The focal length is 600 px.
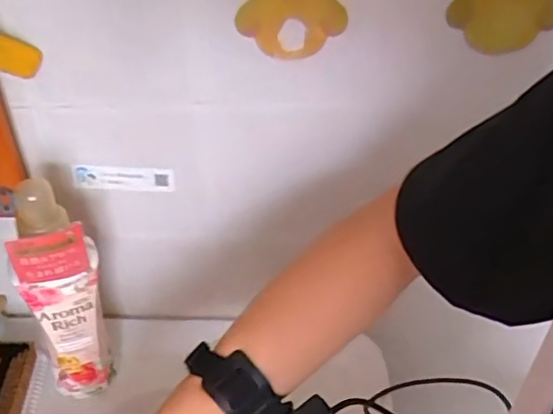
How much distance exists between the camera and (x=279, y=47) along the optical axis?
0.52 metres

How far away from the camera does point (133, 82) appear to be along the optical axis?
544 mm

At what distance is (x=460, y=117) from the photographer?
0.55 m

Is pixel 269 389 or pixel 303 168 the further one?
pixel 303 168

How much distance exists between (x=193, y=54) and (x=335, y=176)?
6.89 inches

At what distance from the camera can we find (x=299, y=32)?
1.668ft

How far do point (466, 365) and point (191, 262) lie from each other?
0.36m

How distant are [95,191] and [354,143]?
0.26m

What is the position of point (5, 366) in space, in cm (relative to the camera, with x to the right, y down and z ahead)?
(-28.8, 16.9, 60.6)

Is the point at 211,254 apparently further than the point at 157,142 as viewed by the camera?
Yes

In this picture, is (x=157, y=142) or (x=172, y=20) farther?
(x=157, y=142)

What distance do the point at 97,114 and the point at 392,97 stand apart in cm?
26.9

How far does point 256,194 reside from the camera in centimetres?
59.7

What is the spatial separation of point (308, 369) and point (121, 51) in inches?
12.43

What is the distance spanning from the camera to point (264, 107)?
54.9 centimetres

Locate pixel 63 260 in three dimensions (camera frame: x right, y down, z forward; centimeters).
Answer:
(-18.9, 4.7, 51.8)

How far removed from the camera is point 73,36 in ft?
1.70

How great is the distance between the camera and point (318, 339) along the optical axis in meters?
0.41

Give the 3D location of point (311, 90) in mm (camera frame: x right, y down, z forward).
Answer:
(30, -101, 542)

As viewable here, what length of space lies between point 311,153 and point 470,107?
0.466 feet

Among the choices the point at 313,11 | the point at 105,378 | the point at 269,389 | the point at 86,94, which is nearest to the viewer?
the point at 269,389

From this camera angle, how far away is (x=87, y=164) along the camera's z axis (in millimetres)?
588

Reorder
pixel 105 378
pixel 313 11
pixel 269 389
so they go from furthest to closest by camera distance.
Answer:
pixel 105 378 > pixel 313 11 > pixel 269 389
